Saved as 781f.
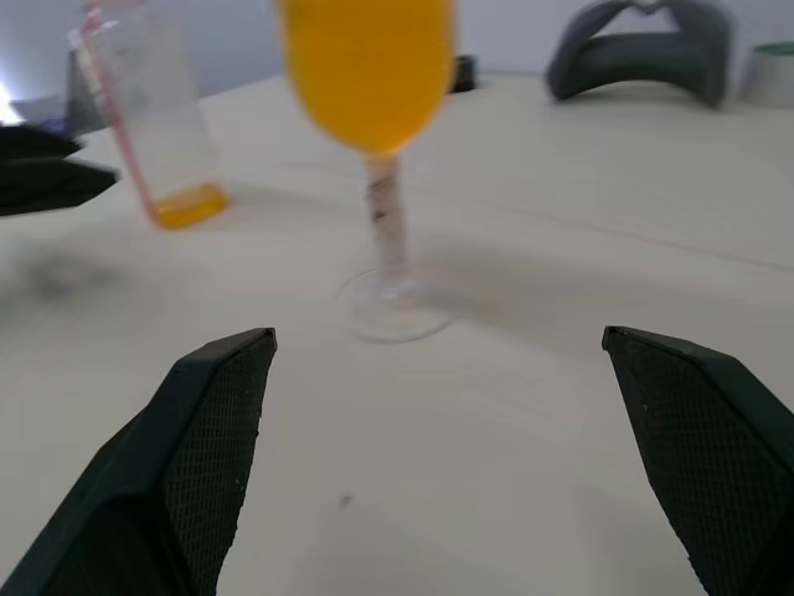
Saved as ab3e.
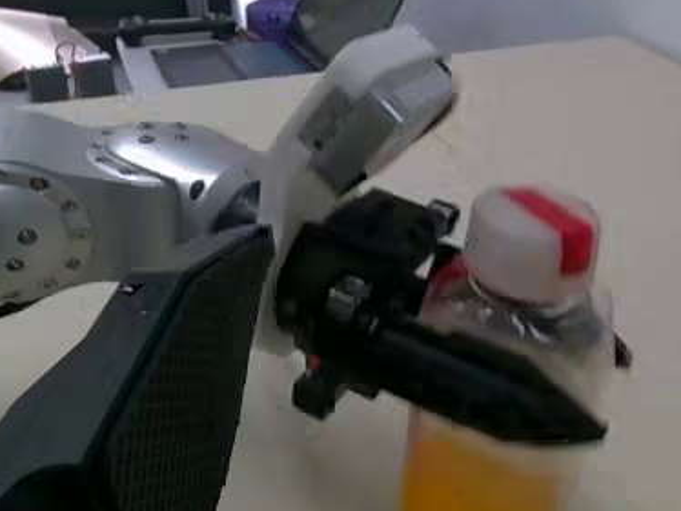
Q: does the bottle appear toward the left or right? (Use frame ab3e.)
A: right
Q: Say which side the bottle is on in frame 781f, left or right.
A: left
